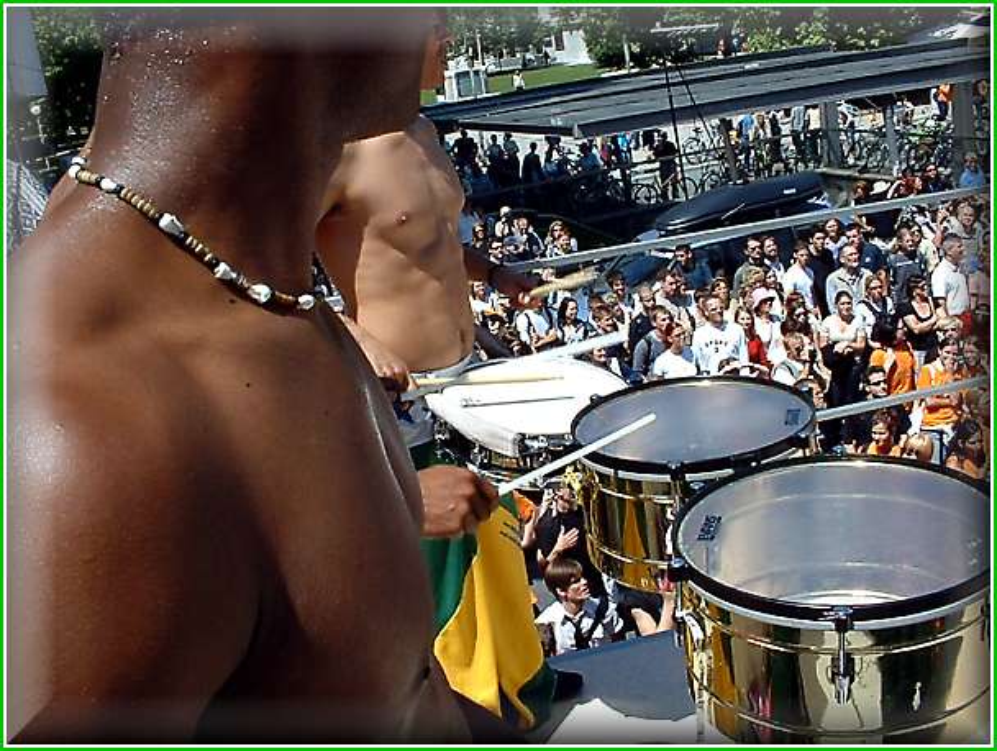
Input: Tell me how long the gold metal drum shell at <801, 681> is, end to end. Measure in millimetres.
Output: 332 mm
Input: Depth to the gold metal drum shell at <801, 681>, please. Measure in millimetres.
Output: 2050 mm
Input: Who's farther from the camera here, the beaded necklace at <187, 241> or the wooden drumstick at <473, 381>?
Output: the wooden drumstick
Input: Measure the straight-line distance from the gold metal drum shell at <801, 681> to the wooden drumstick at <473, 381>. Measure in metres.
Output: 1.038 m
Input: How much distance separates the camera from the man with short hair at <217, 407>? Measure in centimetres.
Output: 137.5 cm
